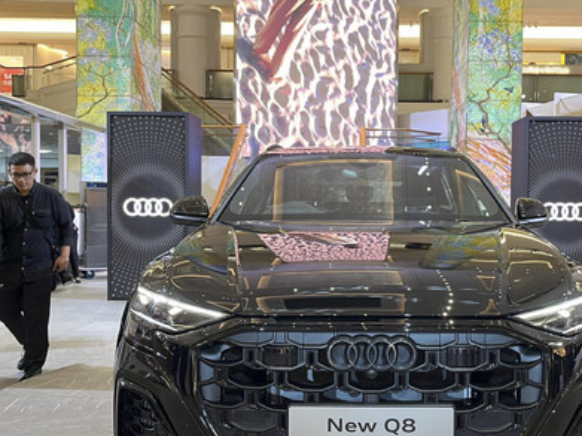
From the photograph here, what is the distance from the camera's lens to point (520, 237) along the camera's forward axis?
2.72 m

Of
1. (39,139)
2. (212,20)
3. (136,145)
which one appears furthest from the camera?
(212,20)

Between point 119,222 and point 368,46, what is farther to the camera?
point 368,46

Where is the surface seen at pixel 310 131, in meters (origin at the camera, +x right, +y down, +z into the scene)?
(0.34, -1.48, 13.26)

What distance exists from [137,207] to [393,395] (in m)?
5.70

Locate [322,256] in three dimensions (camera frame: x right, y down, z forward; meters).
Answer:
(0.10, 0.12, 2.40)

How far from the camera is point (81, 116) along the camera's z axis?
45.3 feet

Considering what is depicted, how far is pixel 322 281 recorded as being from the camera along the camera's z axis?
7.12 feet

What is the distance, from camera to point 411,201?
315 cm

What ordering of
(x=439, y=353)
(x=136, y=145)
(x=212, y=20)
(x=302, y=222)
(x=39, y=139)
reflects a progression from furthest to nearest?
(x=212, y=20), (x=39, y=139), (x=136, y=145), (x=302, y=222), (x=439, y=353)

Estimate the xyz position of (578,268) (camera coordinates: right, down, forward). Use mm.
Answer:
(943, 166, 2468)

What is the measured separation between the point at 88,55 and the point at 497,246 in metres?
12.4

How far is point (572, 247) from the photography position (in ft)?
21.9

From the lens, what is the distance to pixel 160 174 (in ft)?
24.2

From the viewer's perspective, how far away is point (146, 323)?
87.2 inches

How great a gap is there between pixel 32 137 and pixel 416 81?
12798mm

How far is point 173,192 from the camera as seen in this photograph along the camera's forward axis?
7.38 metres

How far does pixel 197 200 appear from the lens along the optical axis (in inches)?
129

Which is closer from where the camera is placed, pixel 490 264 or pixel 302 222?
pixel 490 264

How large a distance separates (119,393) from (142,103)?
12.6 meters

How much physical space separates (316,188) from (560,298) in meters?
1.36

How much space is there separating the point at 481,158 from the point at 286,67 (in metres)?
3.78
